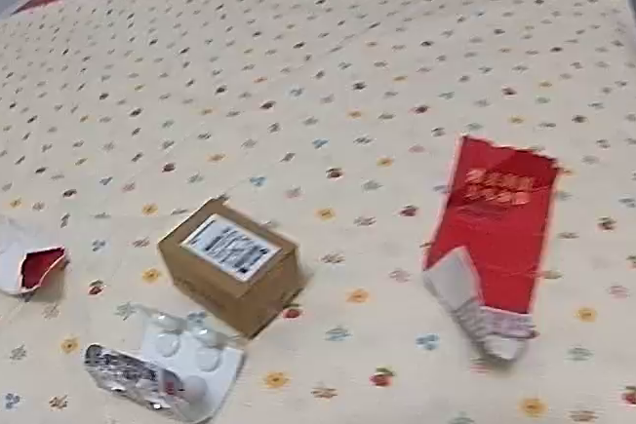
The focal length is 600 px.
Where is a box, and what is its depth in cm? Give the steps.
Position in the image: (222, 257)
Endpoints: (181, 223), (286, 303)
Size in pixels = sqrt((286 - 181)**2 + (303 - 223)**2) = 132 px
Actual size ~ 5.1 cm
Depth = focal length * actual size / size in pixels = 600 * 5.1 / 132 = 23.2 cm
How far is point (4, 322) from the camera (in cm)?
26.0
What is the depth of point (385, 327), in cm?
21.5
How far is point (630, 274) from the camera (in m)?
0.203
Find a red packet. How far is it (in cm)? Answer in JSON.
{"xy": [504, 227], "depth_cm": 22.9}
